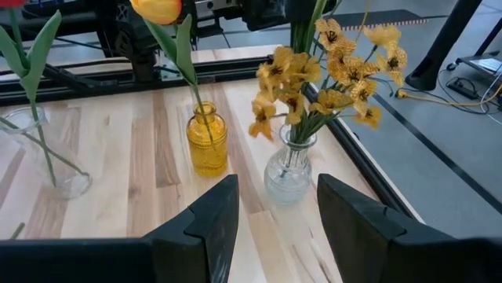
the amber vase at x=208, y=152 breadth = 60 mm.
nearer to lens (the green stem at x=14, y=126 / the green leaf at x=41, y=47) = The green leaf.
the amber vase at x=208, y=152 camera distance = 402 mm.
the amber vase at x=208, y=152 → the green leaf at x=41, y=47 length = 235 mm.
